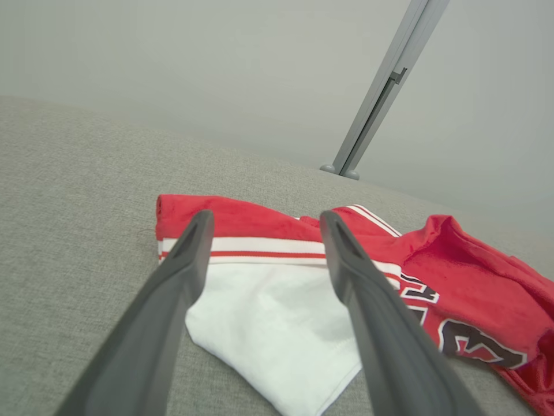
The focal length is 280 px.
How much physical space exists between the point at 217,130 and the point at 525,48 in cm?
68.4

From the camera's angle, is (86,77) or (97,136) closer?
(97,136)

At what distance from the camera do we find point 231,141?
0.696m

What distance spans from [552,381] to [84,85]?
0.878 m

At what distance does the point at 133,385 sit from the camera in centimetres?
5.5

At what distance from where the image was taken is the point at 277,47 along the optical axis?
567 mm

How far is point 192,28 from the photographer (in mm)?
552

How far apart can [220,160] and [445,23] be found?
536 mm

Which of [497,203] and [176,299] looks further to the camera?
[497,203]

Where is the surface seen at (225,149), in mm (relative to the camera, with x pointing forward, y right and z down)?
(385, -70, -81)

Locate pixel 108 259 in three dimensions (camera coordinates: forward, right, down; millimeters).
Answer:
(201, -121, 37)

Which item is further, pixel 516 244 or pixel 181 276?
pixel 516 244

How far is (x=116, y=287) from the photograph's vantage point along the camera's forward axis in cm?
18.7

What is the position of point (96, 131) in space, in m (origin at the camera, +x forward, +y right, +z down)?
(0.333, -0.218, -0.092)

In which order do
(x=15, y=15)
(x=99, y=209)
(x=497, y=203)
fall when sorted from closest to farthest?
(x=99, y=209)
(x=15, y=15)
(x=497, y=203)

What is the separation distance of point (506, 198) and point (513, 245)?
18.36 inches

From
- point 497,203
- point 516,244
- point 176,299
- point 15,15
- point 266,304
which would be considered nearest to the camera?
point 176,299

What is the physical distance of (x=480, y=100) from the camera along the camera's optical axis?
0.614 meters

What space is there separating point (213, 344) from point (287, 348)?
1.78 inches

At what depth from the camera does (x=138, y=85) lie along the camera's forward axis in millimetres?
627

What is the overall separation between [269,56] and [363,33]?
0.638 ft

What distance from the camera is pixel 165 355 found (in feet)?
0.211

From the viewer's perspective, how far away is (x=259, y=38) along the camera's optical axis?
0.559 metres
